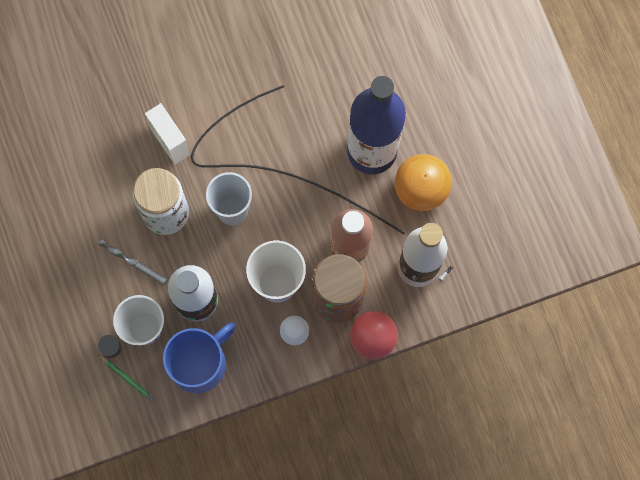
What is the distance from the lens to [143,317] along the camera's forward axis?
2.04 metres

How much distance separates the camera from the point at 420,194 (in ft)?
6.61

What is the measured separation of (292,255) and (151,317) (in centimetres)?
23.2

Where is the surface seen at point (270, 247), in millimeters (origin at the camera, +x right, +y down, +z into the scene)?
(-70, 11, 1978)

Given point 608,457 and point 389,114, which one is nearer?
point 389,114

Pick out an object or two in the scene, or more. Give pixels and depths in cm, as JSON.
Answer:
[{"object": "pencil", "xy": [127, 379], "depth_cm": 201.7}, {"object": "bottle", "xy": [422, 255], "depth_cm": 189.2}]

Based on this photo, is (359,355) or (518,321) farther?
(518,321)

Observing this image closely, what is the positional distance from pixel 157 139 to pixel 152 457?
32.57 inches

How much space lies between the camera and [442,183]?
2.02m

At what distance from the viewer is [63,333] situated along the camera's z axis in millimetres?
2038

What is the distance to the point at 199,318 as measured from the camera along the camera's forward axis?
2.02 meters

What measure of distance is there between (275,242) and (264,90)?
0.916ft

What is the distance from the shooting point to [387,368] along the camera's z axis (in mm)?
2730

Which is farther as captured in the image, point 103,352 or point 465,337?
point 465,337

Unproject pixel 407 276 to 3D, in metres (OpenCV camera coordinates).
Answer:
(0.126, 0.053, 2.010)

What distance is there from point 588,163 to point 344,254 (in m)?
0.41

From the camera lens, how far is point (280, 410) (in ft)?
8.90

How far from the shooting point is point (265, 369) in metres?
2.03
